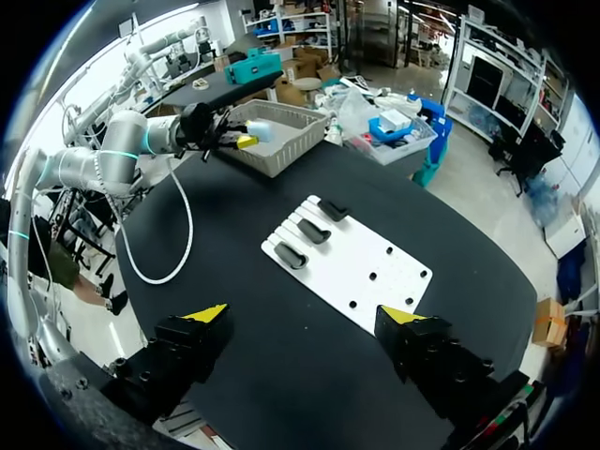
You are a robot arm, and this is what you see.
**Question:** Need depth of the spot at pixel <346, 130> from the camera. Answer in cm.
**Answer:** 69.4cm

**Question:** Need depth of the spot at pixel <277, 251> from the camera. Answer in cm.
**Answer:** 33.8cm

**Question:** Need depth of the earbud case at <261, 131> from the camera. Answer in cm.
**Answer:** 32.6cm

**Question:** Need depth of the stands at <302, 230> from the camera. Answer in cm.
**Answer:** 35.3cm

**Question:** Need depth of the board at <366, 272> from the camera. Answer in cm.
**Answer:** 32.9cm

